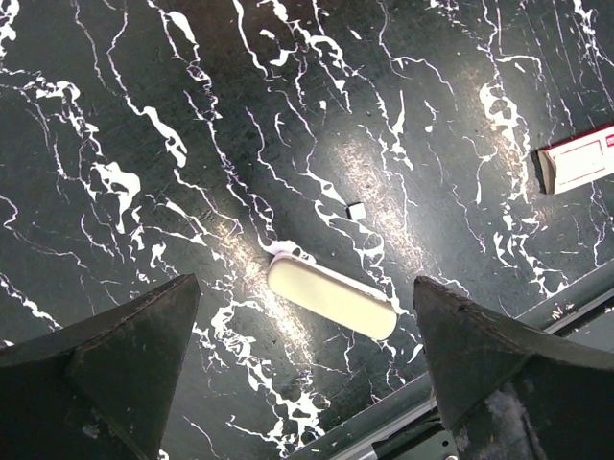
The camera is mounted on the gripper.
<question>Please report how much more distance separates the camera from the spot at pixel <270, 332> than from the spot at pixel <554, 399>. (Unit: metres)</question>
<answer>0.267 metres</answer>
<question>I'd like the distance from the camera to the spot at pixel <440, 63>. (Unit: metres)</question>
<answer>0.303 metres</answer>
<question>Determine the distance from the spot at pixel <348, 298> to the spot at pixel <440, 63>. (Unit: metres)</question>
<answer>0.204 metres</answer>
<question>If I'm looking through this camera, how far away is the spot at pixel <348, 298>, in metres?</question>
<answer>0.281 metres</answer>
